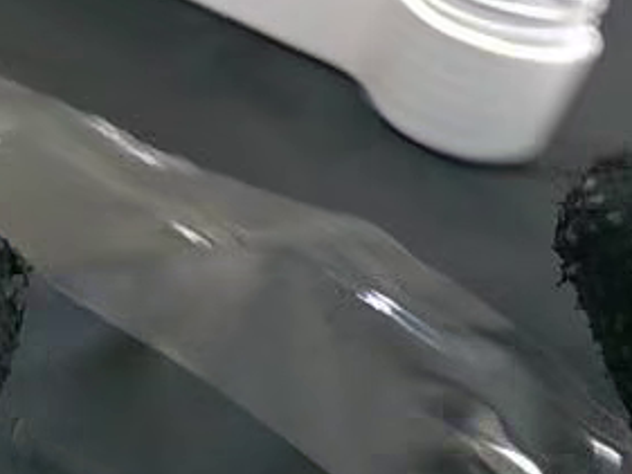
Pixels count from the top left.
Prompt: In terms of depth, which comes first from the camera: the spot at [572, 245] or the spot at [477, 340]? Tell me briefly.
Response: the spot at [572, 245]

Prompt: In terms of depth, which comes first from the camera: the spot at [518, 28] or the spot at [88, 21]? Tell me briefly.
Response: the spot at [518, 28]

Prompt: Length of the straight line joining the spot at [88, 21] and the spot at [277, 158], in inches? Answer in a sentence.
Response: I'd say 3.3 inches.

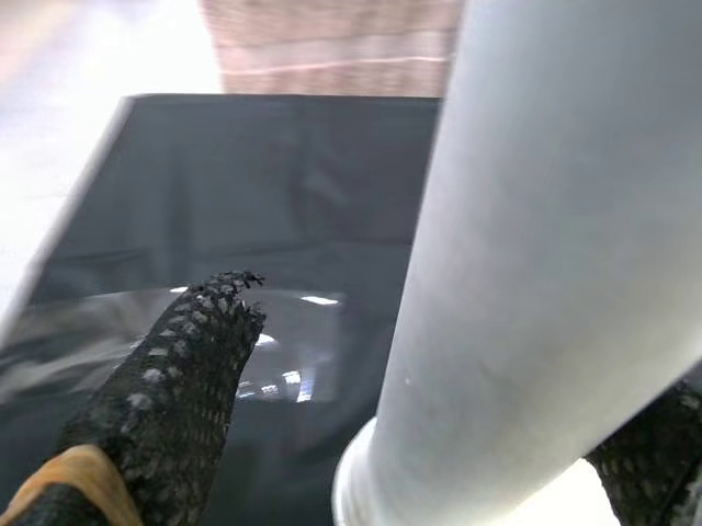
Prompt: In terms of depth, which comes first from the camera: the spot at [357, 190] or the spot at [159, 339]? Tell me briefly.
Response: the spot at [159, 339]

Prompt: In terms of depth, which comes first from the camera: the spot at [177, 105] or the spot at [352, 345]? Tell me briefly.
Response: the spot at [352, 345]

Prompt: Length of the straight line joining the spot at [202, 341] and the spot at [177, 105], in inches? Answer in a sentence.
Response: I'd say 13.8 inches.

